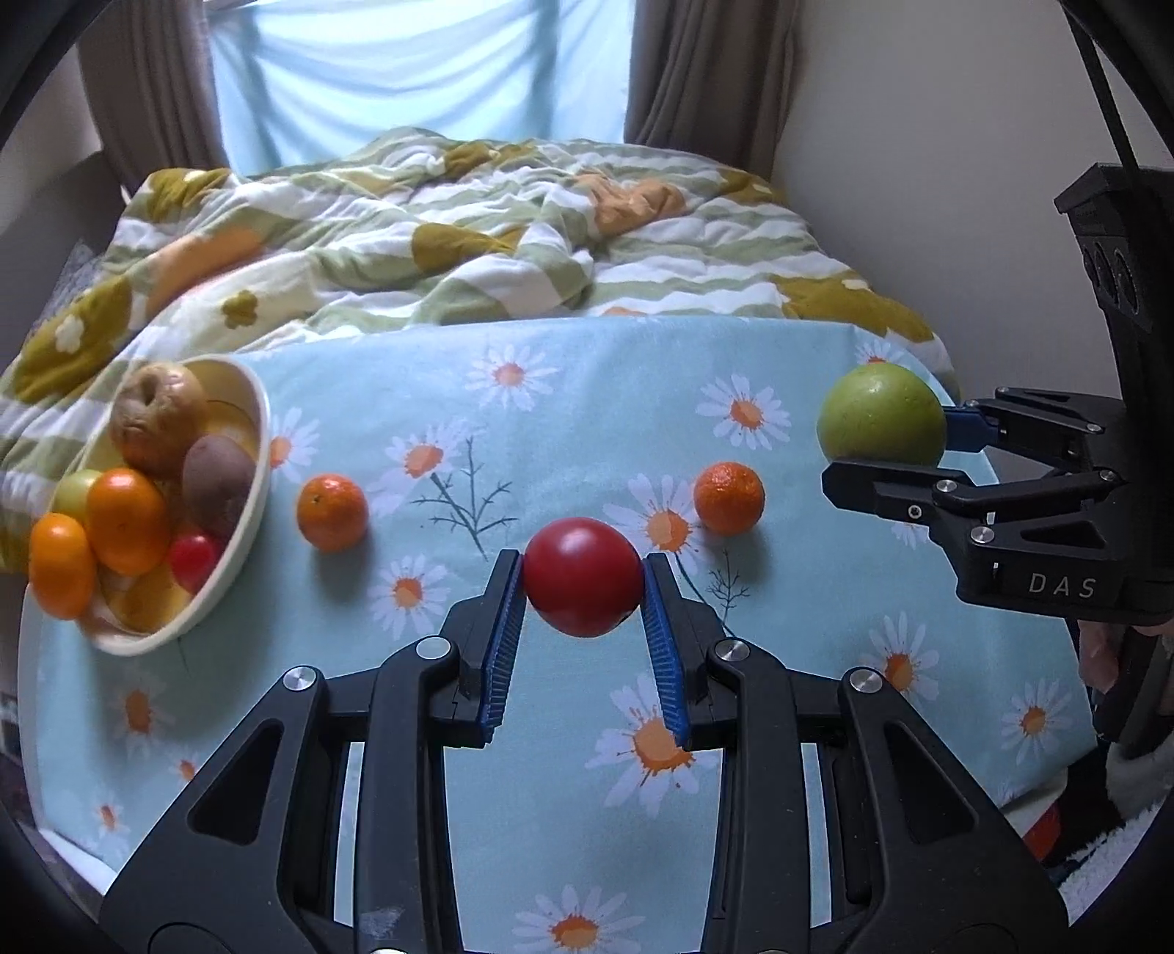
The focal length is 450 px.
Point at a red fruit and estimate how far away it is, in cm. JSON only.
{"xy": [580, 571], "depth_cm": 10.8}
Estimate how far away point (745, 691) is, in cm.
6.6
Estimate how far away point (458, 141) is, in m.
0.936
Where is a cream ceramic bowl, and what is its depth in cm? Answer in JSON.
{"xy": [230, 382], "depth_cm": 22.4}
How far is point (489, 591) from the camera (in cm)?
9.9
